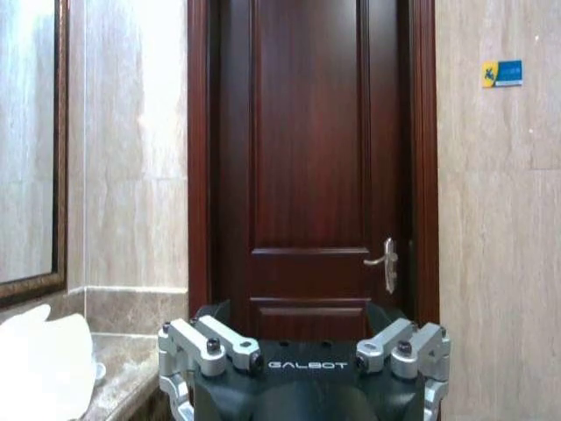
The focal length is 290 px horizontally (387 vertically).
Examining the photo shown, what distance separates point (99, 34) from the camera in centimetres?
103.0

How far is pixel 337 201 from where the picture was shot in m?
1.04

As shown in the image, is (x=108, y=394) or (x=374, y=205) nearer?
(x=108, y=394)

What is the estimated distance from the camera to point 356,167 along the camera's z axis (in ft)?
3.41

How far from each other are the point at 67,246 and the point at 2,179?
0.36 m

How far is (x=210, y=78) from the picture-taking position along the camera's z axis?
1001mm

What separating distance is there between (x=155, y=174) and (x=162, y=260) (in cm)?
22.8

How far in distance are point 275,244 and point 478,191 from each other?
689 mm

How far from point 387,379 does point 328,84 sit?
1.03 metres

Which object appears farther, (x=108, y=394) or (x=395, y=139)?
(x=395, y=139)

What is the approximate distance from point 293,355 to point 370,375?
3.3 centimetres

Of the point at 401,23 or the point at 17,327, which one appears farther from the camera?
the point at 401,23

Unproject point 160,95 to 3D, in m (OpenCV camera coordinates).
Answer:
(-0.442, -0.312, 1.012)

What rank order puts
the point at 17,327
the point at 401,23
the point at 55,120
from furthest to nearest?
1. the point at 401,23
2. the point at 55,120
3. the point at 17,327

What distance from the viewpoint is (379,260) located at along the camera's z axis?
100.7cm

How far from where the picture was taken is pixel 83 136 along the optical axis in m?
1.02

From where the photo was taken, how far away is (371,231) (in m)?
1.03

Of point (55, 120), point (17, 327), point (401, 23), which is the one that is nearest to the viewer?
point (17, 327)

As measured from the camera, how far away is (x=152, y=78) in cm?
101.6

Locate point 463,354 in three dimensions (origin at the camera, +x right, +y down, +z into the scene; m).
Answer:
(0.576, 0.346, 0.915)

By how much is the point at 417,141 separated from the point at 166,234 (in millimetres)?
881

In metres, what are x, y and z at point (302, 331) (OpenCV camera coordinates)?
(0.066, 0.330, 1.045)

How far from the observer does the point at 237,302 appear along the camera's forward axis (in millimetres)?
1064
